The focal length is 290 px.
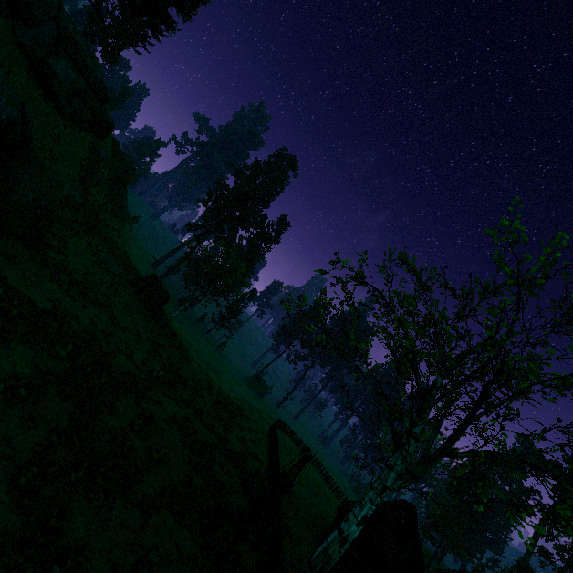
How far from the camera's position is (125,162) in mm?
35796

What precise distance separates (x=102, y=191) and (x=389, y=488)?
33.7 meters

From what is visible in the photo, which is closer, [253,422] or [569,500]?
[569,500]

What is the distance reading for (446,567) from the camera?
213 ft

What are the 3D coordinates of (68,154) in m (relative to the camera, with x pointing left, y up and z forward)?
(17.47, 10.56, 23.44)

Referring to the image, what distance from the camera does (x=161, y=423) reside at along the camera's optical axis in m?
14.6

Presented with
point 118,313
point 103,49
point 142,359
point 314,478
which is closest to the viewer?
point 142,359

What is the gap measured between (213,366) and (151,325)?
2320cm

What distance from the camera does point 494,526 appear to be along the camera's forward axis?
72.4 metres

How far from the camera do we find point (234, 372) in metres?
68.0

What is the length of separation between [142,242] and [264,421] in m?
59.4

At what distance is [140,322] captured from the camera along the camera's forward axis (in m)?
23.5

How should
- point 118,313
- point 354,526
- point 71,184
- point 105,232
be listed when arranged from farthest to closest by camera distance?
point 105,232
point 71,184
point 118,313
point 354,526

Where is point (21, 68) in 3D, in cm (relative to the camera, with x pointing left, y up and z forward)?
(1737, 1424, 1914)

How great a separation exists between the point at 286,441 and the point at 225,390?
10.7 metres

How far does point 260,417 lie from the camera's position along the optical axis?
3905 centimetres

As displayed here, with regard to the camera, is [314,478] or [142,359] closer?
[142,359]

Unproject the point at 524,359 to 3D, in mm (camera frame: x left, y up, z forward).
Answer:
(-5803, -1777, 7122)

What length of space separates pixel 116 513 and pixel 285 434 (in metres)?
34.9

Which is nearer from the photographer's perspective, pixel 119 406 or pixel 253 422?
pixel 119 406

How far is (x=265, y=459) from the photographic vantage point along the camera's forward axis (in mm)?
26998

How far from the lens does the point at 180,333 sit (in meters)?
40.0

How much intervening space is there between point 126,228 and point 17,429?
116ft
